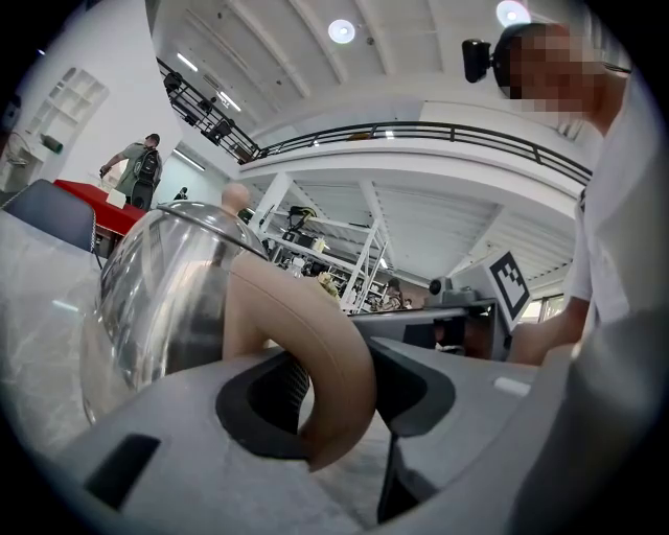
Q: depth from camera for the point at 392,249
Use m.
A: 4.738 m
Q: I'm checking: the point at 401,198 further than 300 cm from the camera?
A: no
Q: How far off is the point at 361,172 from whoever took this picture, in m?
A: 1.974 m
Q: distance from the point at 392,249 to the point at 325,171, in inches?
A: 130.0 in
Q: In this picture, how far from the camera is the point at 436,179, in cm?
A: 148.6 cm
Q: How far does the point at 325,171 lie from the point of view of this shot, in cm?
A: 223.9 cm
